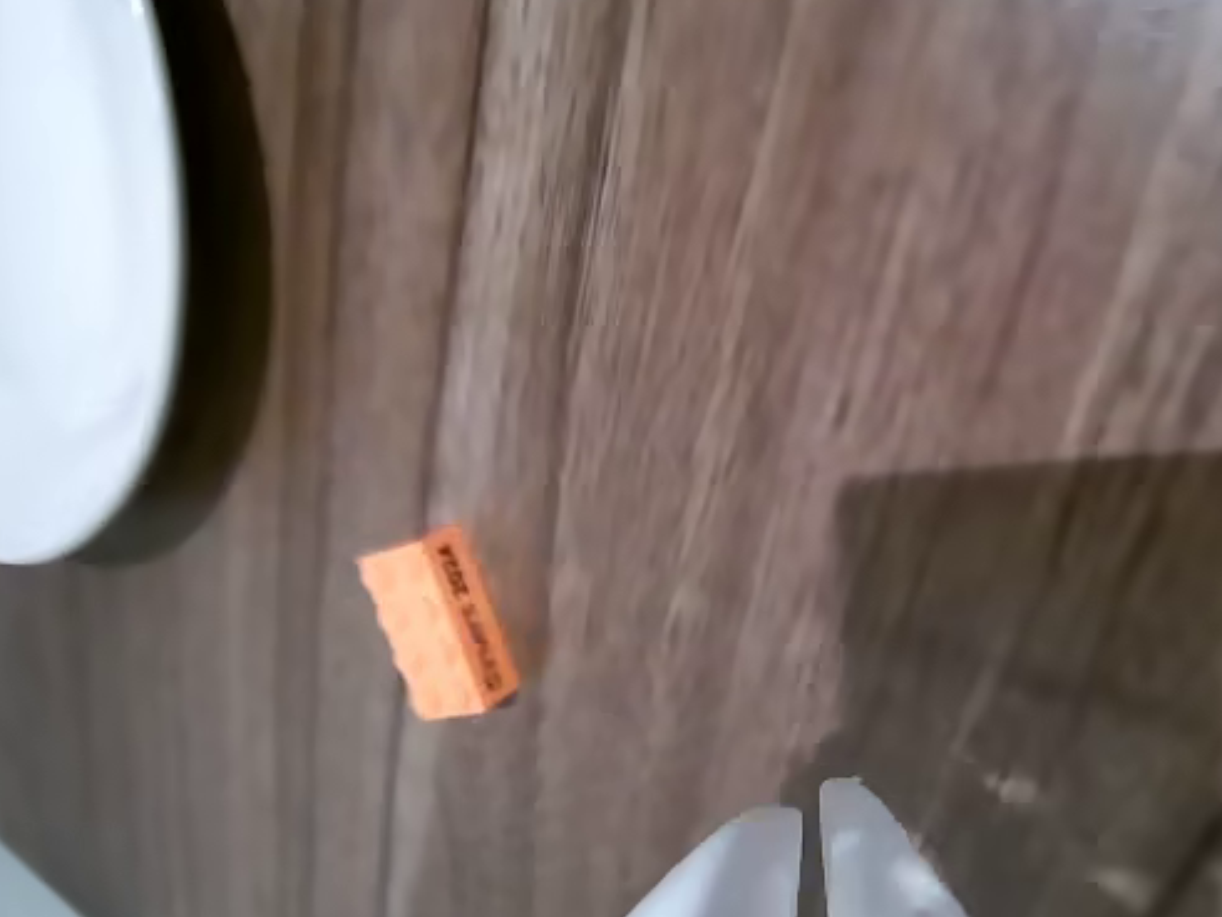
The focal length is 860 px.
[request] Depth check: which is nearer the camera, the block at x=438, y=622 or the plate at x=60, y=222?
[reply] The block.
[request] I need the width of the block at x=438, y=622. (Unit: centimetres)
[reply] About 2.2cm.
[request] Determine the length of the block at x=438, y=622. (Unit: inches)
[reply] About 1.4in.
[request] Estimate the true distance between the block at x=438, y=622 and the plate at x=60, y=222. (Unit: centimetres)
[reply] About 13.4cm.
